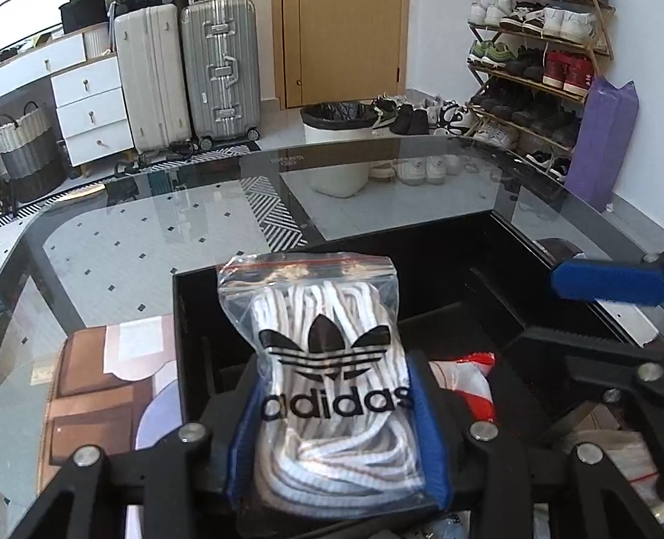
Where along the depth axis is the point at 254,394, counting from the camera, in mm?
About 94 mm.

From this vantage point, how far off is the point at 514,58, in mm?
About 1298 mm.

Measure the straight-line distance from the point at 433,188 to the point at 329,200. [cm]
About 12.5 cm.

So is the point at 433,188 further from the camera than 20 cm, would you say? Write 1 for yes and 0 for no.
1

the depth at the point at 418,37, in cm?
About 208.2 cm.

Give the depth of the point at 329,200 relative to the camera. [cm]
About 39.0 cm.

